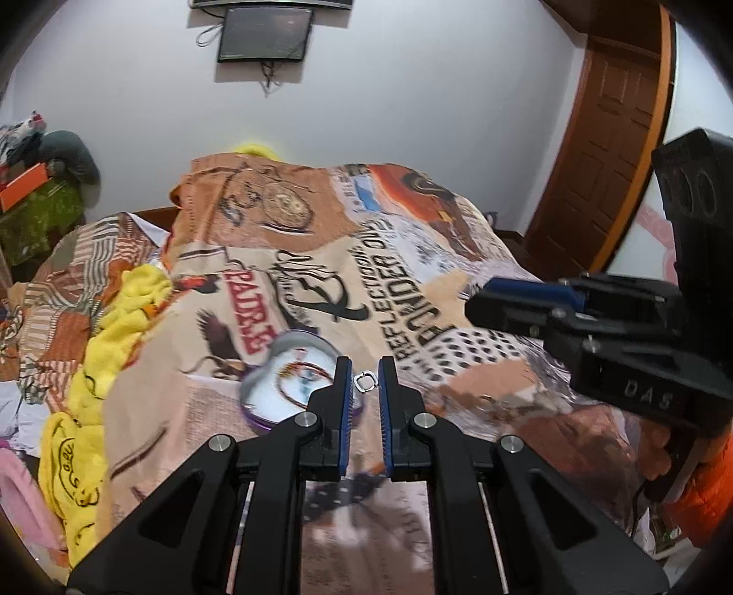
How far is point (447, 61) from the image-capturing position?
108.9 cm

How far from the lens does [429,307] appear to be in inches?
12.94

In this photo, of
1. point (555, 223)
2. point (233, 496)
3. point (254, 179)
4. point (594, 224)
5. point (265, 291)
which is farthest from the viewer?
point (555, 223)

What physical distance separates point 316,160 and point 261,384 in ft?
4.470

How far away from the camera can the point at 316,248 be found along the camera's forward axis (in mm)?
531

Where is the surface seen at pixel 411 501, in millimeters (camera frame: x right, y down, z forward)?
(28, 132, 143)

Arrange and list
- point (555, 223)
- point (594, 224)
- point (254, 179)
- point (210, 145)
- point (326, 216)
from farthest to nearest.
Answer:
point (555, 223) > point (594, 224) > point (210, 145) > point (326, 216) > point (254, 179)

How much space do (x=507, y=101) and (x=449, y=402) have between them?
1925 mm

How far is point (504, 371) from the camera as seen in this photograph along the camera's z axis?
0.243m

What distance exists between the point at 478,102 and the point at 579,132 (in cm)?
87.7

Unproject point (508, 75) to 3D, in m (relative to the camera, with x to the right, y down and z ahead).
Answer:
(0.887, -1.381, 1.193)

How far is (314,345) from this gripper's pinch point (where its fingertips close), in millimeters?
132

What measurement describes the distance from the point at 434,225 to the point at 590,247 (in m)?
1.563

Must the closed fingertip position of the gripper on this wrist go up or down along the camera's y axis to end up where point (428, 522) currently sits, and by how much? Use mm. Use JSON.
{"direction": "down", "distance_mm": 105}

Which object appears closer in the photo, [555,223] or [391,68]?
[391,68]

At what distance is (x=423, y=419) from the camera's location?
77 mm

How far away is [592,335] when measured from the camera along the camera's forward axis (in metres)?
0.082

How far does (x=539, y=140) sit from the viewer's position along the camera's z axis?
1.580 meters

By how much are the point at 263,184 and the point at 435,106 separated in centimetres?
124.5

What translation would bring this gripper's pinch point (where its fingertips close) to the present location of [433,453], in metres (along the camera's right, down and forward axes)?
(0.018, 0.008, -0.064)

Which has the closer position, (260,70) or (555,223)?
(260,70)

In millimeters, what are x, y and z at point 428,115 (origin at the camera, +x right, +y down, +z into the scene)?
(338, -1000, 1305)

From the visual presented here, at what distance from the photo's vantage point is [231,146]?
1112mm

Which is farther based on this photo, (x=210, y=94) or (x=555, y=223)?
(x=555, y=223)

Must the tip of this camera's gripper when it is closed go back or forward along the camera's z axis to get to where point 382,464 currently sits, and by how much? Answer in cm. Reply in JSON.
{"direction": "forward", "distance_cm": 5.8}

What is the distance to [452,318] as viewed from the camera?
0.292 meters

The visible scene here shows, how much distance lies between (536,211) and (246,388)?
2363 millimetres
